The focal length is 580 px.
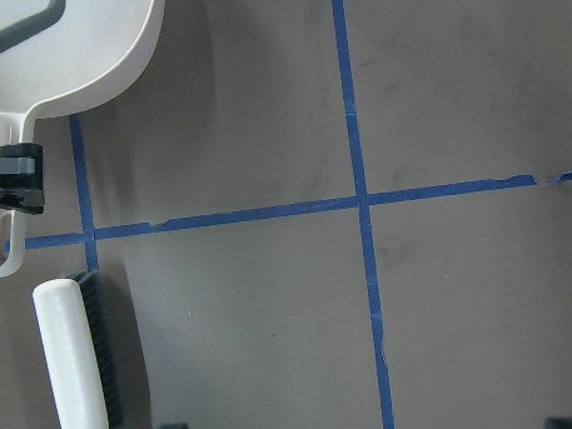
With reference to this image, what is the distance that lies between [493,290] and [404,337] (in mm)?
90

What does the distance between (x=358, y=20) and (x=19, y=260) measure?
338 mm

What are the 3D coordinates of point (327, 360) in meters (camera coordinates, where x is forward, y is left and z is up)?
(0.515, -0.037, -0.131)

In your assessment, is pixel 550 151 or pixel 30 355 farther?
pixel 30 355

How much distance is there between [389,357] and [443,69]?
26.1 cm

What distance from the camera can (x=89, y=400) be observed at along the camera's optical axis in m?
0.473

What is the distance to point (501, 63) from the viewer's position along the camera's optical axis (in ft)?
1.646

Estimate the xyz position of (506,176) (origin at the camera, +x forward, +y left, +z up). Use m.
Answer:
(0.503, -0.196, 0.033)

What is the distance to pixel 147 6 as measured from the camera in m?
0.520

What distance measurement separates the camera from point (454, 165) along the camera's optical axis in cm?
50.6

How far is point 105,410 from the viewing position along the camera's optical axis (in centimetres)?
48.3

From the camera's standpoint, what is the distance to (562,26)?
49.8 centimetres

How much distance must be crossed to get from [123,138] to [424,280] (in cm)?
29.6

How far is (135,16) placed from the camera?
52.1 cm

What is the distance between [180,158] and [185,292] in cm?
11.9

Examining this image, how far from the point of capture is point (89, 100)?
0.484 m

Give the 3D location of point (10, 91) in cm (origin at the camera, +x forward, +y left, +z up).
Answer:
(52.9, 24.3, 10.8)

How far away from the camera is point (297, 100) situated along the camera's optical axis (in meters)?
0.514

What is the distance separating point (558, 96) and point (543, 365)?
9.48 inches
